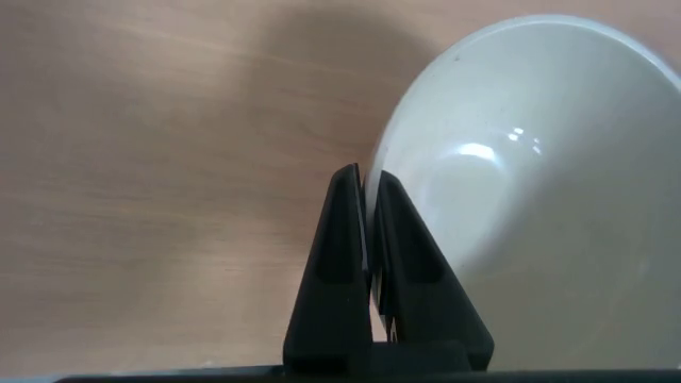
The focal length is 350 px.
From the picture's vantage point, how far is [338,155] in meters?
0.172

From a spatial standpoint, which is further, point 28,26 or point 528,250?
point 528,250

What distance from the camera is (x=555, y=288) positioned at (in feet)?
0.547

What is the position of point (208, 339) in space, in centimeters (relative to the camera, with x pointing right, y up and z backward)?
(-5.1, -5.6, -13.4)

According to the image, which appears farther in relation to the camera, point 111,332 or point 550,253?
point 550,253

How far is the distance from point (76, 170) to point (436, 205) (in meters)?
0.154

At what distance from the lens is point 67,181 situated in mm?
131

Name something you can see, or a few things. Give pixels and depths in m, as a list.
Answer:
- bowl (532,192): 0.176 m

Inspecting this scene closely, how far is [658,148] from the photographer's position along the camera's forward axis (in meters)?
0.147

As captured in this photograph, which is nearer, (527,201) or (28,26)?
(28,26)

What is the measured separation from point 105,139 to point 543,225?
0.203 metres

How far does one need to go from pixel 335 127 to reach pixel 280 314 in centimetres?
9.2

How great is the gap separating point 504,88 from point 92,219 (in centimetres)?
17.5

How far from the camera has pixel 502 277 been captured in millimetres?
175

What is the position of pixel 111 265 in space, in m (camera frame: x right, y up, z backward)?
(-0.085, -0.026, -0.129)

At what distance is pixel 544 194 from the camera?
17.5cm

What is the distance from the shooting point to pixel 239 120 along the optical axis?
0.159m

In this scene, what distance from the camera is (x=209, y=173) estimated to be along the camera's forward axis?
0.149 meters
